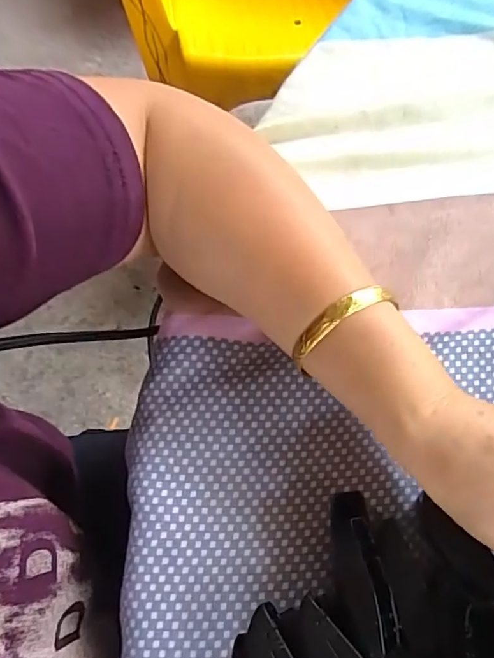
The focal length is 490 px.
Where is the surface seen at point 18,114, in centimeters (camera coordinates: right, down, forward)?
(-8.2, -7.8, 22.3)

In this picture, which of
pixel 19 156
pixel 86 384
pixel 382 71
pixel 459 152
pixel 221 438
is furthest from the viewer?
pixel 86 384

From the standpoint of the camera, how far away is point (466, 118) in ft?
1.035

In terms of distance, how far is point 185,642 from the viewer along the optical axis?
20.8cm

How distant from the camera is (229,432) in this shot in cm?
24.5

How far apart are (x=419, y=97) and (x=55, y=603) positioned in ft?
1.176

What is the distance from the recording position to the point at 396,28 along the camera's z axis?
356 millimetres

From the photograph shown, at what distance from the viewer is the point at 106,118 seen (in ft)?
0.790

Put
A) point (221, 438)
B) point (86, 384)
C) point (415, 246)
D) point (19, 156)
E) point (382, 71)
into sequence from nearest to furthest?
point (19, 156)
point (221, 438)
point (415, 246)
point (382, 71)
point (86, 384)

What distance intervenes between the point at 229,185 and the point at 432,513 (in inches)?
6.97

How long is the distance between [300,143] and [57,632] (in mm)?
307

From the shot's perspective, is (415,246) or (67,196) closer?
(67,196)

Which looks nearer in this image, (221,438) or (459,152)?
(221,438)

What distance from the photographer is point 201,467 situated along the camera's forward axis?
242mm

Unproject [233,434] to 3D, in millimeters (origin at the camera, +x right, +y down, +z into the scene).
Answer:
(-4, 54, 244)

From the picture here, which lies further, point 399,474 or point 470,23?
point 470,23

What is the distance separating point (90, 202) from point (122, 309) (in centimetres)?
104.2

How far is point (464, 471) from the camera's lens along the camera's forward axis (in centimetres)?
15.0

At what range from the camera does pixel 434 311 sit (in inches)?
9.97

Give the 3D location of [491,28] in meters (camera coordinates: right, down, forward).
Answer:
(0.169, -0.200, 0.341)

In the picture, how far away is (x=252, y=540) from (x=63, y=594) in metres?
0.106

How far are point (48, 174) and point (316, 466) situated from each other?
0.166 metres

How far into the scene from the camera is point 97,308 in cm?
125.7
